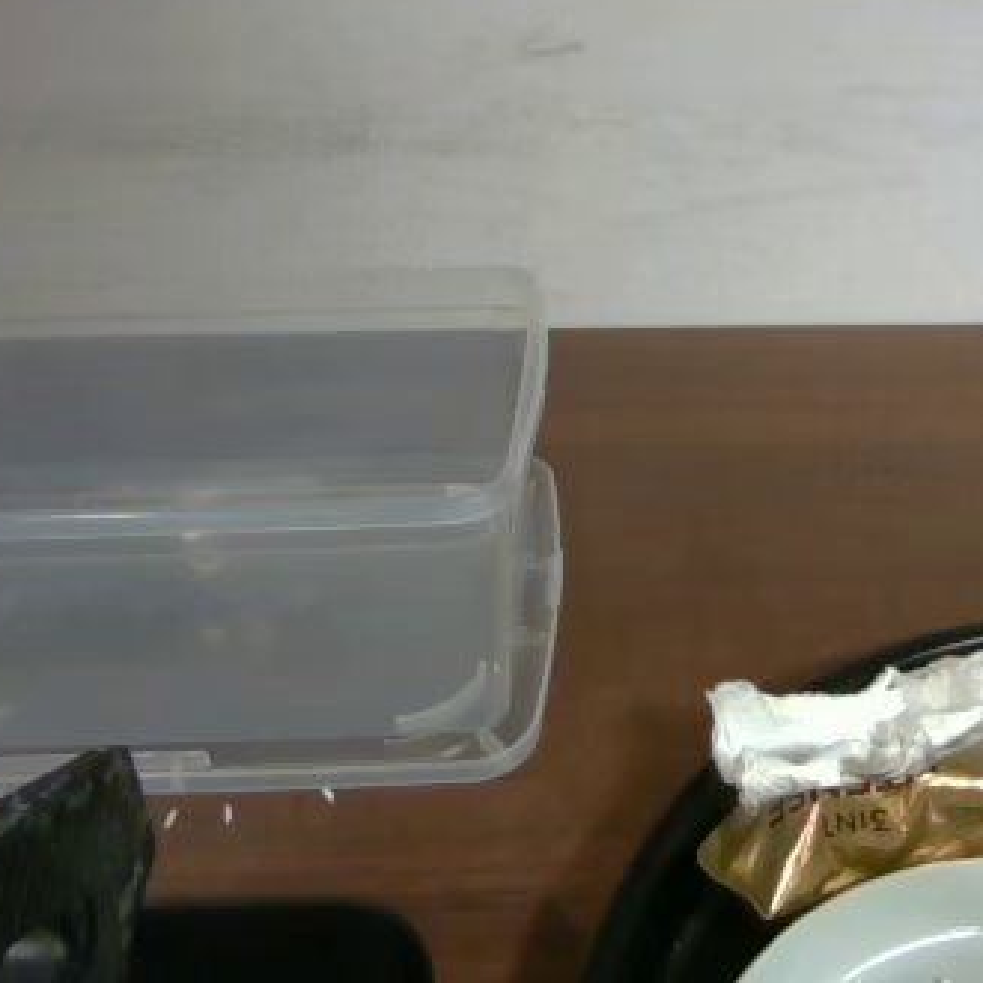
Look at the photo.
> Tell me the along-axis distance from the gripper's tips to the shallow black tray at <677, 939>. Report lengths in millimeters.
around 99 mm
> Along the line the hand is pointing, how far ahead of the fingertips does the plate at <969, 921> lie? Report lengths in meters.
around 0.101 m
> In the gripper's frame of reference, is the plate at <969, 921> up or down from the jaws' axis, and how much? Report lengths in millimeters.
down by 148 mm
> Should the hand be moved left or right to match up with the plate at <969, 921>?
right
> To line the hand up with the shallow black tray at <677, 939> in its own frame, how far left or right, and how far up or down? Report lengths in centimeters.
right by 1.4 cm, down by 15.3 cm
